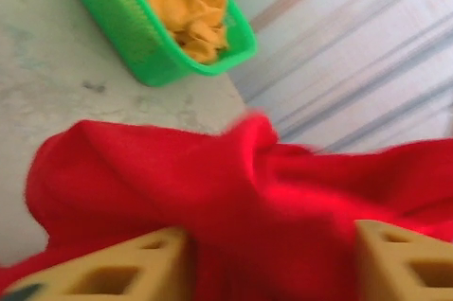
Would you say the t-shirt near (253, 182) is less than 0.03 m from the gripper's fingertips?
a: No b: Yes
b
